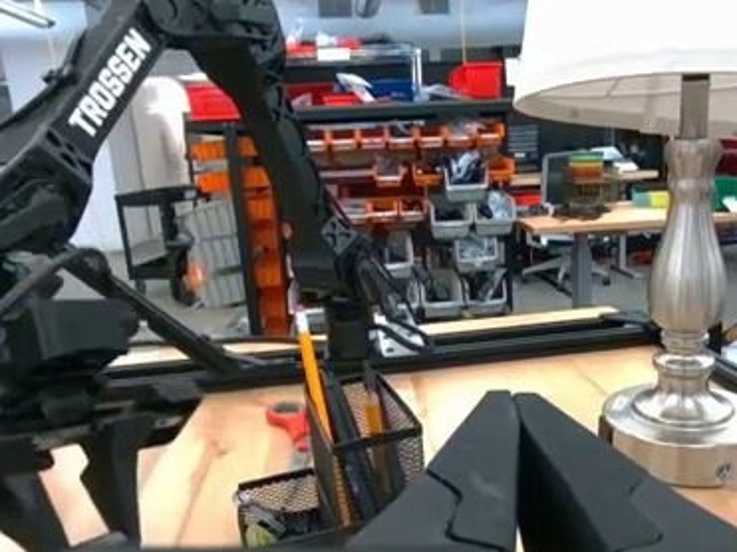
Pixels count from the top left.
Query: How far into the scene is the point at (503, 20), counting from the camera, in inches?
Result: 200.5 inches
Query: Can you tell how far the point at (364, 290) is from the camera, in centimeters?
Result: 72.0 centimeters
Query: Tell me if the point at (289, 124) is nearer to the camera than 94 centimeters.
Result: yep
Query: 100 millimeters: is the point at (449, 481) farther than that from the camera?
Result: nope
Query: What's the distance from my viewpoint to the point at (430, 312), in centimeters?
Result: 224.9 centimeters
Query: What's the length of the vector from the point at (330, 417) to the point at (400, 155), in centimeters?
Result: 193.5 centimeters
